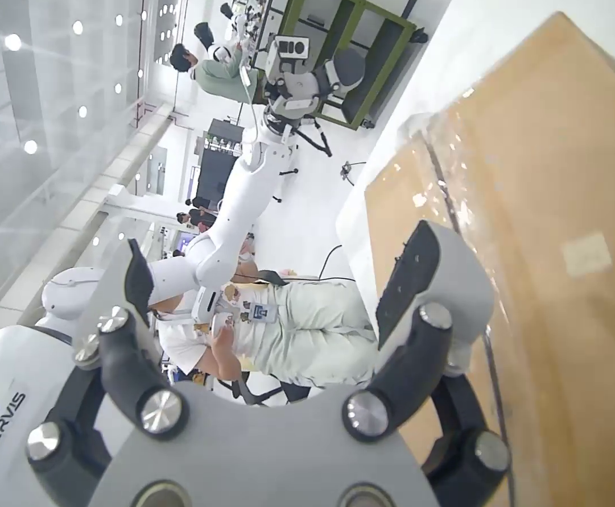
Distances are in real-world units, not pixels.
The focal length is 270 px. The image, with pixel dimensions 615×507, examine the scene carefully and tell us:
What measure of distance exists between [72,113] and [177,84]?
88.97 inches

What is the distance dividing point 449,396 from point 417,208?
0.714 ft

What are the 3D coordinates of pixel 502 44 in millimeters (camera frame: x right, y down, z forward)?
(289, -302, 366)

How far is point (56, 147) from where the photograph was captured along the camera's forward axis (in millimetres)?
3743

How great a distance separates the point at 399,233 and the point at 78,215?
5.967 metres

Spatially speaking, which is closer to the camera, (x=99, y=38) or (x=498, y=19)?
(x=498, y=19)

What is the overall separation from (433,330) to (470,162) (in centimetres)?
19.5

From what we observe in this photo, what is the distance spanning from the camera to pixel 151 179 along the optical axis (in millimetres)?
5556

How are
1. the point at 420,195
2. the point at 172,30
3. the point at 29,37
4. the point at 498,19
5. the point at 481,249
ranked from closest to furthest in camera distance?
the point at 481,249
the point at 420,195
the point at 498,19
the point at 29,37
the point at 172,30

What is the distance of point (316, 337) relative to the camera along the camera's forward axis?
1017 millimetres

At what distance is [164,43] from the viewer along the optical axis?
15.963 ft

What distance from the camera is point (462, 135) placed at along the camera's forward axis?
0.743 ft

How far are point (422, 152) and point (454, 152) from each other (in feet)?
0.137

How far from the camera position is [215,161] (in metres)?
4.761

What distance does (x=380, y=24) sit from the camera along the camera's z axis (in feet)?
4.511

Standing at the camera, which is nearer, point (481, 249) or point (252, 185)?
point (481, 249)

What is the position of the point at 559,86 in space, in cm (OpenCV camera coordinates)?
(14.9, -9.6, 14.9)

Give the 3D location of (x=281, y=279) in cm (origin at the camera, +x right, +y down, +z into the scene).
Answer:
(-11.8, 11.1, 117.9)

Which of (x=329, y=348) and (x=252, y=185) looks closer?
(x=252, y=185)

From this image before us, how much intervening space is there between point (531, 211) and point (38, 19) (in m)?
5.535

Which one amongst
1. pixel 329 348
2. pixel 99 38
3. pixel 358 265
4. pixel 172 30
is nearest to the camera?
pixel 358 265

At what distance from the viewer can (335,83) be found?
37.0 cm

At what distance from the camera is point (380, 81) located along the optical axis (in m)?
1.531
